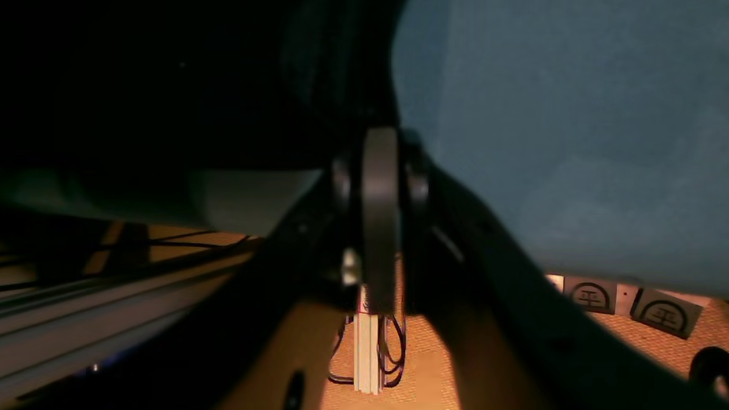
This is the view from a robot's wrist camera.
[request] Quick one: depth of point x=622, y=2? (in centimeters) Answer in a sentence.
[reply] The distance from the camera to point x=622, y=2 comes out to 16.6 cm.
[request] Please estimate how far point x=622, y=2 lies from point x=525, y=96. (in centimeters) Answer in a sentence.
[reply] A string stretched from point x=622, y=2 to point x=525, y=96 would measure 5.3 cm.
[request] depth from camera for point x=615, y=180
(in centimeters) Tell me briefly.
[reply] Point x=615, y=180 lies at roughly 17.2 cm from the camera.
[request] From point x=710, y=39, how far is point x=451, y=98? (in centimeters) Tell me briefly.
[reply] The distance separating point x=710, y=39 and point x=451, y=98 is roughly 10.4 cm.
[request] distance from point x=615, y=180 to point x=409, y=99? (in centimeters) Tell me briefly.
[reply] As the crow flies, point x=615, y=180 to point x=409, y=99 is 9.6 cm.
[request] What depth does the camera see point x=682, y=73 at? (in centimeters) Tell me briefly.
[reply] The depth at point x=682, y=73 is 16.1 cm.
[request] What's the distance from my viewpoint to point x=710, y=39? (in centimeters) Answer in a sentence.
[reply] Seen from the camera, point x=710, y=39 lies at a depth of 15.6 cm.
